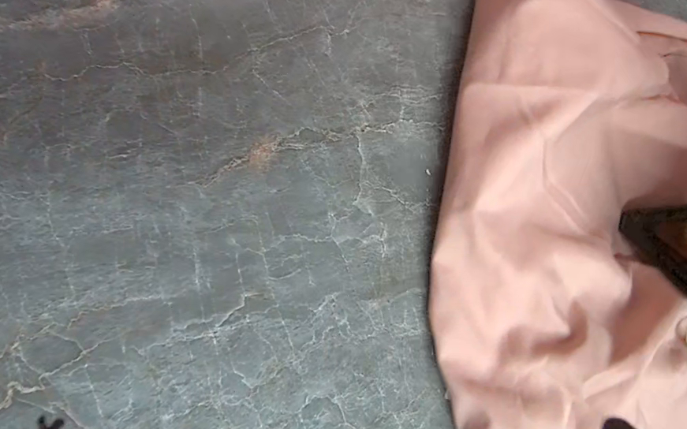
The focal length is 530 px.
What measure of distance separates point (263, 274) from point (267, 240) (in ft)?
0.054

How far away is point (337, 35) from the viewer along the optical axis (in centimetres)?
32.5

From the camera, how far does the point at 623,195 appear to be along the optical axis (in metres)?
0.377

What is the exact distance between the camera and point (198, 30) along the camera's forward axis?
0.289 m

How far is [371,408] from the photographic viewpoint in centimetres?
30.3

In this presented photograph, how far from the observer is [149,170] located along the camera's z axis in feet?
0.887

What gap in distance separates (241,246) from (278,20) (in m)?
0.128

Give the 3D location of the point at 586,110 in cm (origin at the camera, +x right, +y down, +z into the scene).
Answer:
(16.4, -6.8, 36.0)

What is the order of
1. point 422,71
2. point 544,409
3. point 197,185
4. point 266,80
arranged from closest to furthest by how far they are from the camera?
point 197,185 < point 266,80 < point 544,409 < point 422,71

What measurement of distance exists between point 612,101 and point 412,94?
0.477 feet

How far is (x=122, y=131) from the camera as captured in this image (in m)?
0.267

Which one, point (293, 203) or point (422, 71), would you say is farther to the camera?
point (422, 71)

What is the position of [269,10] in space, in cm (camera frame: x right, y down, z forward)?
(-4.5, -11.5, 30.8)

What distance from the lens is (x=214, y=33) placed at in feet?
0.961

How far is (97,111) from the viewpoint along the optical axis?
26.3cm

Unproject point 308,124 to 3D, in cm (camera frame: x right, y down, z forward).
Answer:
(-2.1, -5.1, 30.9)

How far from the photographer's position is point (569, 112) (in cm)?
34.9

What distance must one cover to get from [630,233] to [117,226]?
32.6 centimetres

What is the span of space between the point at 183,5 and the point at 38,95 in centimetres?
8.8

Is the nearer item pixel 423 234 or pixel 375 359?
pixel 375 359

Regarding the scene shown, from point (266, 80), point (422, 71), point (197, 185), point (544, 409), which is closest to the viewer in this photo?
point (197, 185)

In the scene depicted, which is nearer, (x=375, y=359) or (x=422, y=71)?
(x=375, y=359)

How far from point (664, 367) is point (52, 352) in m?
0.343
